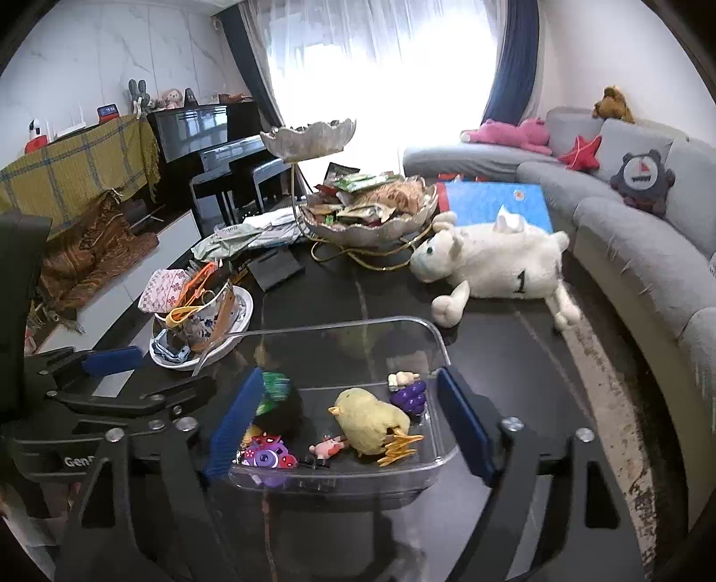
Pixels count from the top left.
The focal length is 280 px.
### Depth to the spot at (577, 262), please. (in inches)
Around 35.3 in.

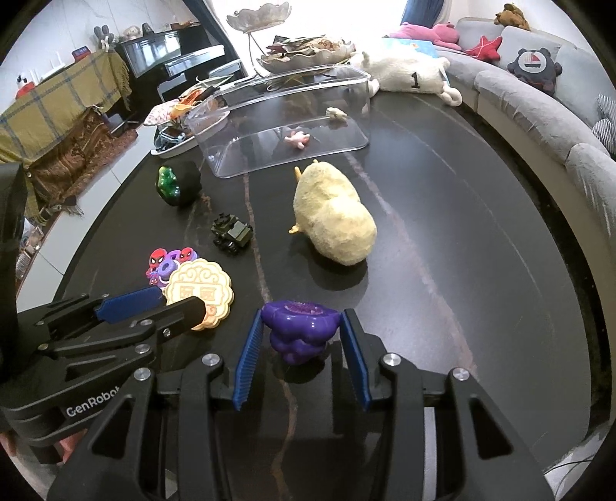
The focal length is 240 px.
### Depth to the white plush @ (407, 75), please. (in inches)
Around 14.8 in.

